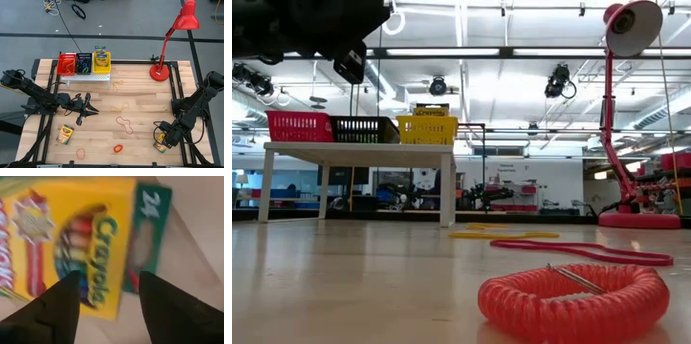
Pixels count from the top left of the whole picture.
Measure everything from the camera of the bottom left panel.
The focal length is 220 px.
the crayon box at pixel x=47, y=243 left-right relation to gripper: Left
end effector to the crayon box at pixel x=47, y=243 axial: 0.006 m
